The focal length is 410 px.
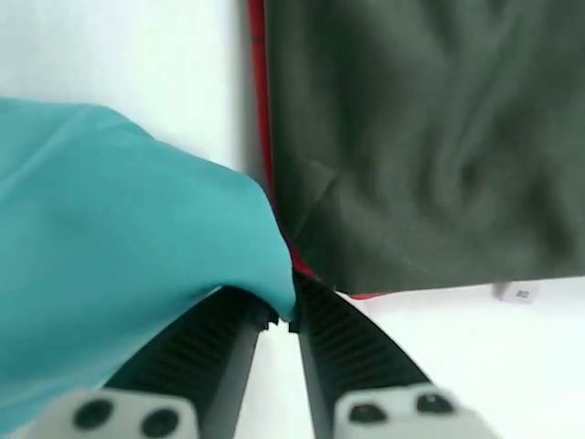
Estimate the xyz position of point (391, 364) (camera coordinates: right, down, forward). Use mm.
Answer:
(20, 32, 90)

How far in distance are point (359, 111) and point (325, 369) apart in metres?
0.070

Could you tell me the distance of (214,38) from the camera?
152 mm

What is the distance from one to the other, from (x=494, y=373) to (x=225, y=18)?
16.9 cm

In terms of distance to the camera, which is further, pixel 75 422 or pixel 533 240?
pixel 533 240

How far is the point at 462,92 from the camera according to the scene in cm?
11.5

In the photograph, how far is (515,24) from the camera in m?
0.115

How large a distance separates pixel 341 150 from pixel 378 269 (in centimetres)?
3.6

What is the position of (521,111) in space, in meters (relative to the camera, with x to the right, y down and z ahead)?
(0.062, -0.031, 0.117)

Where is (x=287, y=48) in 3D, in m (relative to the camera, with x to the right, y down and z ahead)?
(-0.004, -0.052, 0.126)

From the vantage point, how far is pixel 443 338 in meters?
0.160

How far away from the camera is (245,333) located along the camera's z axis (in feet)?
0.354

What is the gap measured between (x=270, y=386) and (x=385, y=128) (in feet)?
0.345

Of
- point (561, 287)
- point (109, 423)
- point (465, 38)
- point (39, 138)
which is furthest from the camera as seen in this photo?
point (561, 287)

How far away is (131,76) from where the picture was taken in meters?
0.152

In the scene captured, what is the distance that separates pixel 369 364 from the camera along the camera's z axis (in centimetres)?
9.1

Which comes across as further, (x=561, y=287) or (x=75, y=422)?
(x=561, y=287)

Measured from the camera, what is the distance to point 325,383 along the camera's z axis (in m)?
0.086

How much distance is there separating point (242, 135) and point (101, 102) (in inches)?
2.07

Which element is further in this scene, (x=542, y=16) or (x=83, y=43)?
(x=83, y=43)

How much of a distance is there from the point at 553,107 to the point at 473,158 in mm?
26

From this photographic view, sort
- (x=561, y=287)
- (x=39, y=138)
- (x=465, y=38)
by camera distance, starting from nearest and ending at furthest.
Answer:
(x=465, y=38), (x=39, y=138), (x=561, y=287)

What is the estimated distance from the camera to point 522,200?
0.388ft
